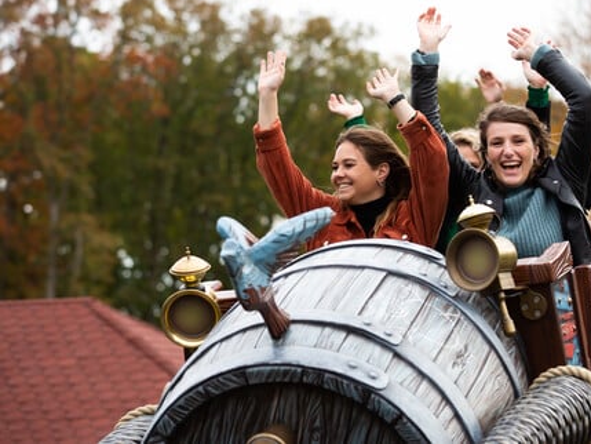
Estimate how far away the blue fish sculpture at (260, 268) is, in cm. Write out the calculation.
Edges: (280, 221), (280, 338)
Actual span ≈ 29.0 cm
Apparent span = 338 − 221 = 117 px
Focal length ≈ 2910 px
Depth = focal length × actual span / apparent span = 2910 × 29.0 / 117 = 721.3 cm
